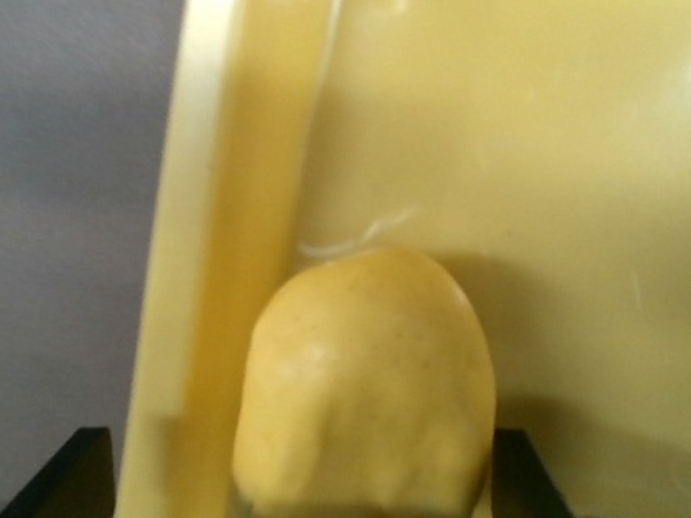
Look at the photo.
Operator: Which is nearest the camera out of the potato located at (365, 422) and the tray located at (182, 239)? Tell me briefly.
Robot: Pretty sure it's the potato.
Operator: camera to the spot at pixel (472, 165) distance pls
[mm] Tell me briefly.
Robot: Looks like 157 mm.
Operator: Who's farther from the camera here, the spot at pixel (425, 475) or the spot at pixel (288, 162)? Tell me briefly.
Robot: The spot at pixel (288, 162), by depth.
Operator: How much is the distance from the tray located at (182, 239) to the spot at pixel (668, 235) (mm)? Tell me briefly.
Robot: Close to 116 mm.
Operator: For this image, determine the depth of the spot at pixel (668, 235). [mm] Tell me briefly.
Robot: 148 mm.
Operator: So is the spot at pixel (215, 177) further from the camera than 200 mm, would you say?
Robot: nope
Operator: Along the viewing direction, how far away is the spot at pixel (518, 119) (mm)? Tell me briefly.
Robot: 152 mm, roughly.
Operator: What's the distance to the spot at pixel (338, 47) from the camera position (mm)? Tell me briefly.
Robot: Close to 161 mm.
